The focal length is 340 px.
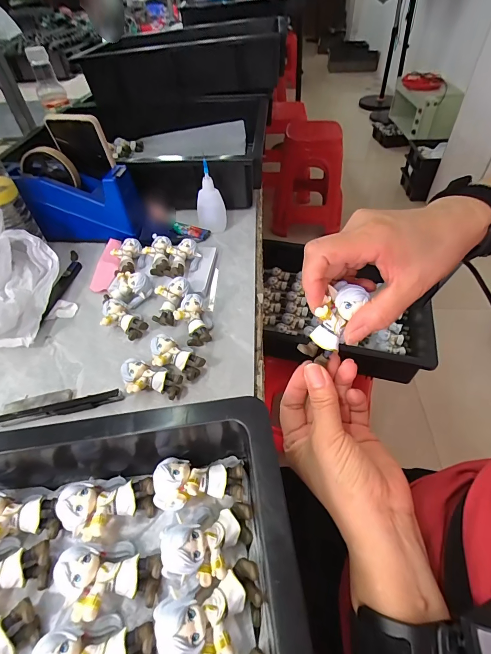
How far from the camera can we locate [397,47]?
1.25 metres

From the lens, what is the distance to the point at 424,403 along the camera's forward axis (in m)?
1.15

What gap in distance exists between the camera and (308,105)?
1.87 metres

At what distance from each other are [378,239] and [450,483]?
252 millimetres

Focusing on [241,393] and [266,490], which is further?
[241,393]

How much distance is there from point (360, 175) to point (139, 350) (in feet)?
5.51

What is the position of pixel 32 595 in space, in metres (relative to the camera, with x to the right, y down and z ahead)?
(-0.134, 0.168, 0.210)

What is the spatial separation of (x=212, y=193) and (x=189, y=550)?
0.45 metres

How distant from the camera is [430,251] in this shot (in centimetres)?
22.2

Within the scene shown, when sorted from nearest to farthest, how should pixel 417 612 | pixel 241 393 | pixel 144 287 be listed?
pixel 417 612 < pixel 241 393 < pixel 144 287

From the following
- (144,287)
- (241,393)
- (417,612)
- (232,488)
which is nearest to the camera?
(417,612)

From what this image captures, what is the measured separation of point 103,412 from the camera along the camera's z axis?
1.088 ft

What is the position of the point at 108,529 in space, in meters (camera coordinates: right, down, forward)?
(-0.096, 0.141, 0.233)

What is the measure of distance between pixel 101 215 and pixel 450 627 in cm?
55.8

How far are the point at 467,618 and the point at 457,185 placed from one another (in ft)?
0.90

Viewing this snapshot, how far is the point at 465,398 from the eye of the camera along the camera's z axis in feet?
3.69

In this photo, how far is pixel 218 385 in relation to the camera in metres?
0.35

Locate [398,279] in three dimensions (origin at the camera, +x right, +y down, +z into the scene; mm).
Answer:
(102, -32, 224)

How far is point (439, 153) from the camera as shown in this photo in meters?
1.31

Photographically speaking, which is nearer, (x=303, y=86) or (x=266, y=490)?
(x=266, y=490)

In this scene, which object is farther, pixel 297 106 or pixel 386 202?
pixel 386 202

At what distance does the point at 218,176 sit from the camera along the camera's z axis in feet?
1.90

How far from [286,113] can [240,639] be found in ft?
4.92
